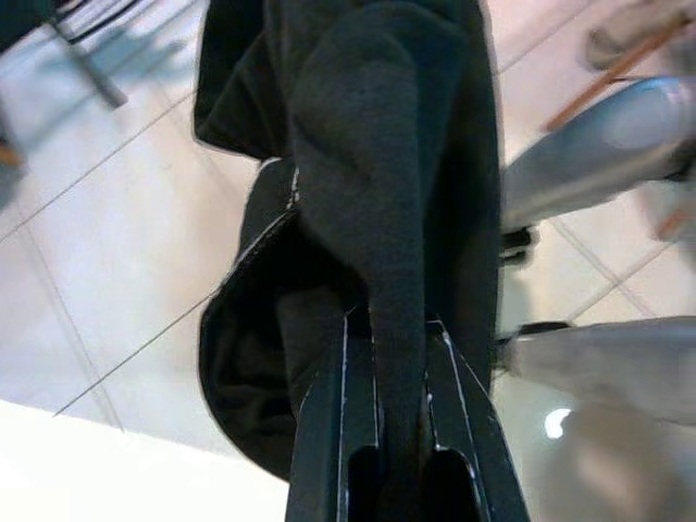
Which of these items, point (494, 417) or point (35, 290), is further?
point (35, 290)

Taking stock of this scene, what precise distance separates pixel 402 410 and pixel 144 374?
101.6cm

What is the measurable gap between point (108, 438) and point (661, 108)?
1.079 metres

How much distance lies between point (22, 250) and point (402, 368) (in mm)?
1273

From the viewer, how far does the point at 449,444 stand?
0.218 feet

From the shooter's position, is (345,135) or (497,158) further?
(497,158)

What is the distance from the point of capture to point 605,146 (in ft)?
1.384

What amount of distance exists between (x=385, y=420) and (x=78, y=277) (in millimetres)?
1151

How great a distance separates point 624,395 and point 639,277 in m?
0.521

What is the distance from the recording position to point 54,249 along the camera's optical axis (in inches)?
41.46

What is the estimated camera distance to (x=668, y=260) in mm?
866

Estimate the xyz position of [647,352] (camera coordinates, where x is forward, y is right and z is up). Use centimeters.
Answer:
(41.0, 27.4, -8.7)

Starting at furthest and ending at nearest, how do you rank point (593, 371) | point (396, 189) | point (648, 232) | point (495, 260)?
point (648, 232) → point (593, 371) → point (495, 260) → point (396, 189)

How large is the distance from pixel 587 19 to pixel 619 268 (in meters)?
0.583

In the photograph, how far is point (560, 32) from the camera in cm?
101.8

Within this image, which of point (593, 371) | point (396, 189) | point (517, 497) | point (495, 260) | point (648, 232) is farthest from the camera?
point (648, 232)

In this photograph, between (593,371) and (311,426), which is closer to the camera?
(311,426)

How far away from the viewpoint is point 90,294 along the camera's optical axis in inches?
39.86

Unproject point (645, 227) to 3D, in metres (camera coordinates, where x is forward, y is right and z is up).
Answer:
(0.891, 0.592, 0.064)

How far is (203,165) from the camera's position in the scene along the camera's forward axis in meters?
1.071

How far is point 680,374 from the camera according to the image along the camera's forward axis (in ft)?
1.233

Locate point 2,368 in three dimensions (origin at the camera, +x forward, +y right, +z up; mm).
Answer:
(990, -784, -244)

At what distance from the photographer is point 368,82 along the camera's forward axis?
9.8 centimetres
